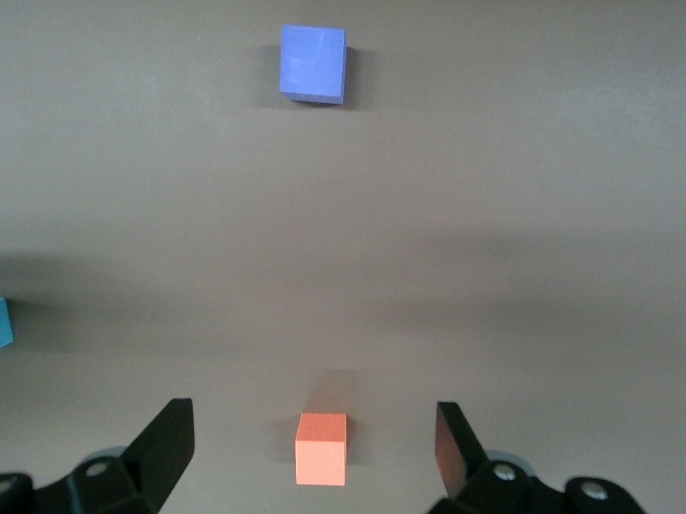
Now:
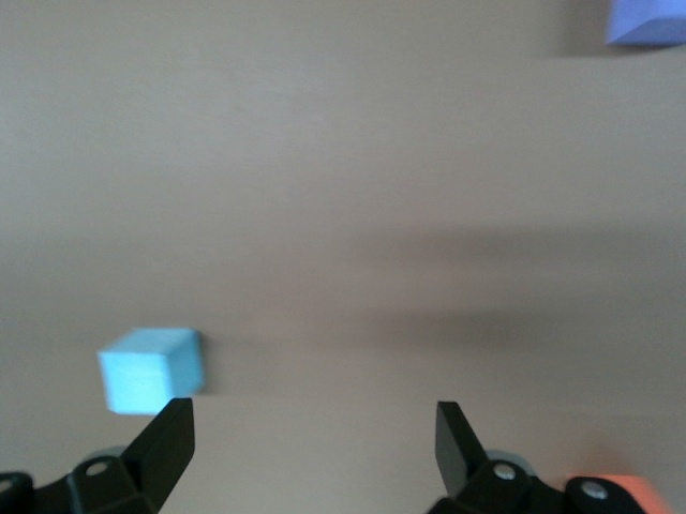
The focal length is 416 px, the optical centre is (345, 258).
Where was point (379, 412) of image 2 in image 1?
[153, 367]
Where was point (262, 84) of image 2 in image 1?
[46, 116]
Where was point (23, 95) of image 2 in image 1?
out of view
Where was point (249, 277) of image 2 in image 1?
[46, 261]
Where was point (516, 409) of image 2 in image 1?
[252, 366]
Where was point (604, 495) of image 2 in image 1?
on the gripper
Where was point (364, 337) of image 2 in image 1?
[137, 310]
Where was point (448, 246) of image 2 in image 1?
[192, 243]
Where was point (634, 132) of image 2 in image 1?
[314, 167]
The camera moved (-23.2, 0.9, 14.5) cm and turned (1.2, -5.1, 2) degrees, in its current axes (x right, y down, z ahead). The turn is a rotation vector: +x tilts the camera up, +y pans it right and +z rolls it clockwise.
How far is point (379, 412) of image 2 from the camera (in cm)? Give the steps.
In image 1: (153, 367)
Lens distortion: small
With the camera's turn undone = (153, 367) rotated by (-1.2, 5.1, -2) degrees = (199, 378)
Disparity in x = 199 - 379 = -180 px
Pixels from centre = 199 - 345 = -146 px
Depth = (focal length · move right - pixels from centre · move ahead) / disparity = (416 · (-23.2) - (-146) · 14.5) / (-180) = (-9651.2 - (-2117)) / (-180) = -7534.2 / (-180) = 41.9 cm
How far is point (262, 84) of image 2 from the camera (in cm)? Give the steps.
In image 1: (46, 116)
Lens distortion: small
With the camera's turn undone = (46, 116) rotated by (-1.2, 5.1, -2) degrees = (96, 143)
Disparity in x = 96 - 262 = -166 px
Pixels from centre = 96 - 345 = -249 px
Depth = (focal length · move right - pixels from centre · move ahead) / disparity = (416 · (-23.2) - (-249) · 14.5) / (-166) = (-9651.2 - (-3610.5)) / (-166) = -6040.7 / (-166) = 36.4 cm
